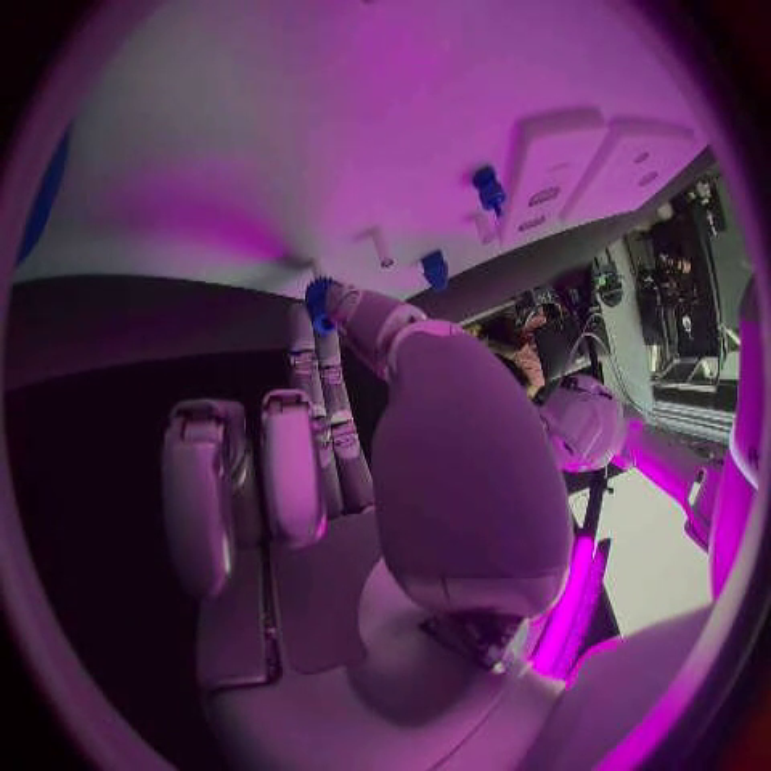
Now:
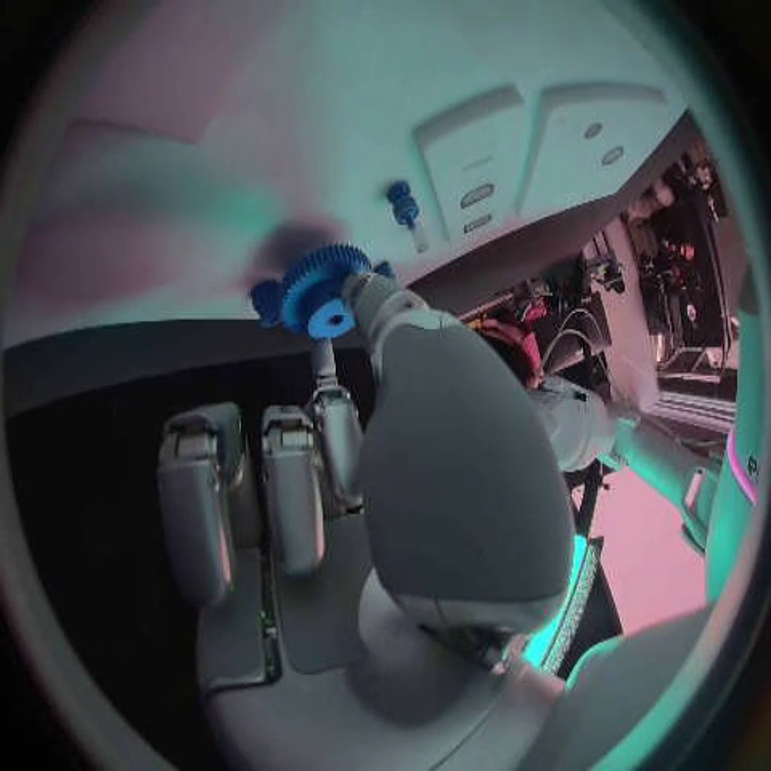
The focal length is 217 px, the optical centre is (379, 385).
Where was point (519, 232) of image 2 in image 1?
[554, 237]
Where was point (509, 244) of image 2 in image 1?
[542, 249]
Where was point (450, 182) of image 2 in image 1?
[532, 179]
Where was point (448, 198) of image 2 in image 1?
[523, 194]
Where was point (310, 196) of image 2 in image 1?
[415, 154]
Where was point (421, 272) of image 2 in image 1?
[463, 267]
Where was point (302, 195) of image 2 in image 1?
[410, 149]
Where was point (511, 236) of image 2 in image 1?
[546, 241]
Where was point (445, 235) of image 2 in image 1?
[501, 231]
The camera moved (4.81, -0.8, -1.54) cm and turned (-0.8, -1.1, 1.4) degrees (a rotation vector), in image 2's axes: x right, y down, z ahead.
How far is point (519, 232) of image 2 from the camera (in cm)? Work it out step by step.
In image 1: (554, 237)
Lens distortion: too large to triangulate
Depth by eye ~ 19.7 cm
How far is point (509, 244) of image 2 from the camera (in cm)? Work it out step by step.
In image 1: (542, 249)
Lens distortion: too large to triangulate
Depth by eye ~ 22.6 cm
